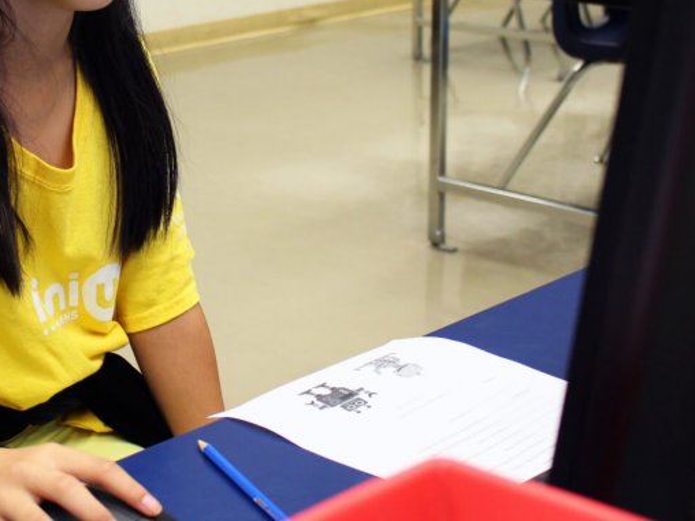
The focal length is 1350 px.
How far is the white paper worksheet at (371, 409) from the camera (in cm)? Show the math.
Edges: (219, 413), (560, 424)
True size: about 22.9 cm
Size in pixels = sqrt((560 - 219)^2 + (424 - 413)^2) = 341 px
Depth = focal length * true size / size in pixels = 1350 * 22.9 / 341 = 90.7 cm
